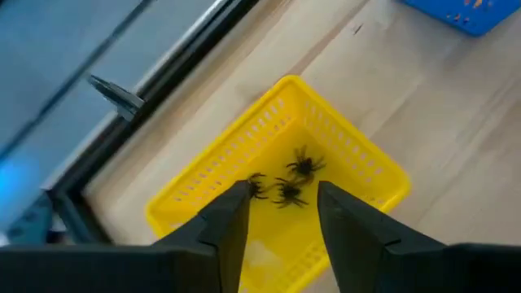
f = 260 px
Input: To set a cup down right next to the blue basket @ (475, 15), which side of the image should it go on, left or right?
Output: Right
Input: If the image were mistakenly rotated 180 degrees, which side of centre would the blue basket @ (475, 15) land on, left or right?
Output: Left
